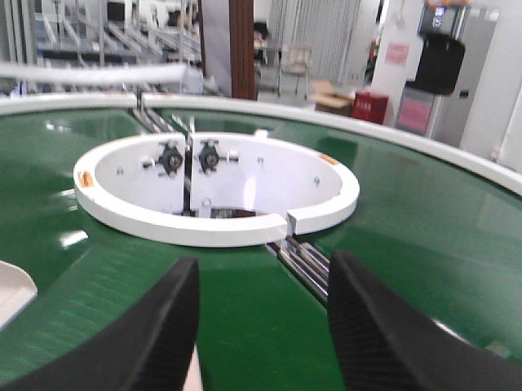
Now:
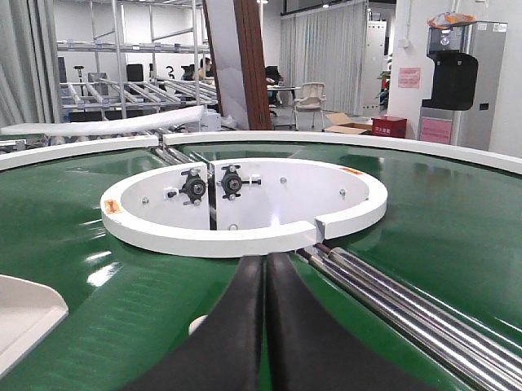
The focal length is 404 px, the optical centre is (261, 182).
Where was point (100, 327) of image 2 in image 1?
[69, 313]
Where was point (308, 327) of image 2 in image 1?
on the gripper
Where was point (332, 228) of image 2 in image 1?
[303, 224]
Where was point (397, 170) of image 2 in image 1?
[371, 160]
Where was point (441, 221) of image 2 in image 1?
[405, 222]
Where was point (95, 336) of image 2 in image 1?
[64, 321]
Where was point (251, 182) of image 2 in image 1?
[228, 158]
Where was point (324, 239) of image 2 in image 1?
[294, 234]
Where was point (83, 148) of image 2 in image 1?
[57, 103]
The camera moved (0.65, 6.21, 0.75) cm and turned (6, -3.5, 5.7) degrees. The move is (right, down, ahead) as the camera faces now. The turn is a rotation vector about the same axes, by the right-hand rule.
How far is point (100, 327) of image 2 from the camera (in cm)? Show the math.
In image 1: (69, 313)
Lens distortion: small
Without the rotation = (69, 313) rotated by (-6, 3.5, -5.7) degrees = (107, 375)
Parallax in y = 375 - 327 = 48 px
Pixels from centre = 375 - 182 = 193 px
Depth = (focal length * move down - pixels from centre * move ahead) / parallax = (404 * 6.21 - 193 * 0.75) / 48 = (2508.84 - 144.75) / 48 = 2364.09 / 48 = 49.3 cm
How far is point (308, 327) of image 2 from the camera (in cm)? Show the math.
In image 1: it moves with the camera, so can't triangulate
Depth ~ 7.8 cm
